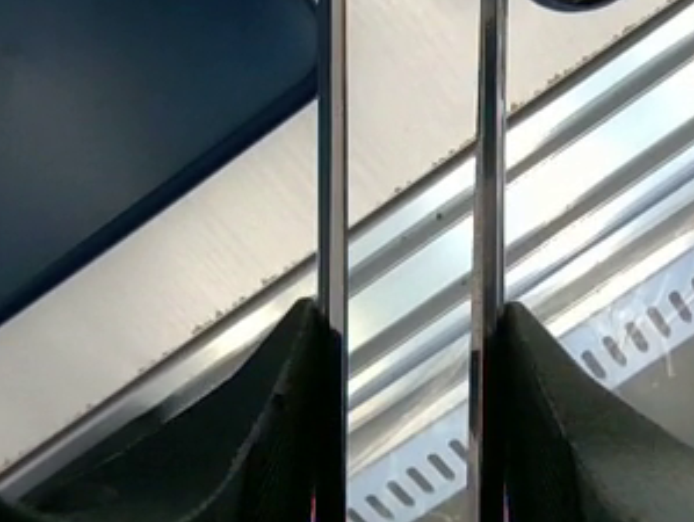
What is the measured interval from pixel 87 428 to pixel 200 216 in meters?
0.101

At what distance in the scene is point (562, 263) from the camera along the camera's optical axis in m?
0.355

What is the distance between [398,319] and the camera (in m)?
0.358

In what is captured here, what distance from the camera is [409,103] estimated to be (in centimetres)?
31.9

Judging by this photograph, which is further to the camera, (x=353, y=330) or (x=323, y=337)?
(x=353, y=330)

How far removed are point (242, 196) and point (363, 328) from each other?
0.073 m

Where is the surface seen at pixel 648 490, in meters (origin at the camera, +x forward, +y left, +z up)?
(0.074, -0.025, -0.019)

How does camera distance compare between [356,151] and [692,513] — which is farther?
[356,151]

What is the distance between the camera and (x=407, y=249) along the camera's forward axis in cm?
34.5

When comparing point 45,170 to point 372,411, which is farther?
point 372,411

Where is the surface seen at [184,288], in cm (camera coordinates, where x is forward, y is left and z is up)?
(34.2, 5.9, -1.0)

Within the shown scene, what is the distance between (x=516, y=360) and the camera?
117 millimetres

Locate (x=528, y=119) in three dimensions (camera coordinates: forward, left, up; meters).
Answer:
(0.326, -0.066, 0.052)

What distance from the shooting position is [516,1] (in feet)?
1.004

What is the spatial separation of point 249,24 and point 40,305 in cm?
12.7

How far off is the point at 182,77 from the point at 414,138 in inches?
3.26

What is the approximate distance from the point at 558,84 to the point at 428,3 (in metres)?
0.058

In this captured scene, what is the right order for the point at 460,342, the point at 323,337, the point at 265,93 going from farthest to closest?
the point at 460,342 > the point at 265,93 > the point at 323,337

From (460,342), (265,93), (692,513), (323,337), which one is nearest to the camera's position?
(692,513)

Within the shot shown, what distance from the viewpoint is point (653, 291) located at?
0.365 meters

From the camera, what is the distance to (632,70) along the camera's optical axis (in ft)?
1.055

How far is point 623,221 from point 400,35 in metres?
0.117

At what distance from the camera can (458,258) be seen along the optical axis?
34.9cm
